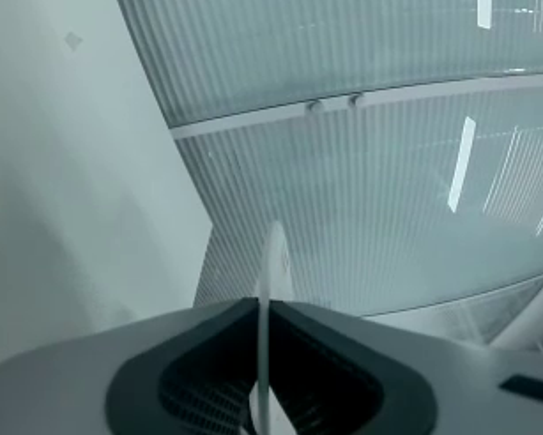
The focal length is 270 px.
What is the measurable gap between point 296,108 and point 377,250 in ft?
2.02

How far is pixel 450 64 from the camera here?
1.583 feet

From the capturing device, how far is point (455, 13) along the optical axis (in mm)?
399

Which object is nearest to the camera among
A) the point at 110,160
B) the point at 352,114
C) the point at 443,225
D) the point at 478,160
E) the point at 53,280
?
the point at 53,280

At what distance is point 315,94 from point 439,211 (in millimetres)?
576

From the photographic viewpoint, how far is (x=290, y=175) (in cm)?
71.2

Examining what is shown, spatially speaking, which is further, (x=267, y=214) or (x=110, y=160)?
(x=267, y=214)

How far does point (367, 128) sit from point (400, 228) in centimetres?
41.0

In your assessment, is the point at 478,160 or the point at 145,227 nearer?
the point at 145,227

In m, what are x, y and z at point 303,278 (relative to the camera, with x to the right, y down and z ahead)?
(0.126, 0.243, 1.058)

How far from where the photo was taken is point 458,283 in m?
1.11

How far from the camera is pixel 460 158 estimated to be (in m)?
0.66

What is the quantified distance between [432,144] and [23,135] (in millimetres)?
818

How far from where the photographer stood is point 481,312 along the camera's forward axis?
1.36 meters

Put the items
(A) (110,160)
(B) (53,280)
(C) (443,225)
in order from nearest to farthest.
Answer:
(B) (53,280) < (A) (110,160) < (C) (443,225)

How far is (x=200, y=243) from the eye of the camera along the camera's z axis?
0.65m

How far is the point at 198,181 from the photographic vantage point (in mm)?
726

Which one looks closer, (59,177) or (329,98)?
(59,177)

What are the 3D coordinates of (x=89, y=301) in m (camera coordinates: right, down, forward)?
(-0.229, 0.114, 0.300)

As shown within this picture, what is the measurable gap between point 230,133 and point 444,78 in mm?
526

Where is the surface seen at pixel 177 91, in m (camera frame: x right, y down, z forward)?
(-0.216, -0.287, 0.546)

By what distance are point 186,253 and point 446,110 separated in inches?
27.92

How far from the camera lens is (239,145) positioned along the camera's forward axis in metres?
0.65
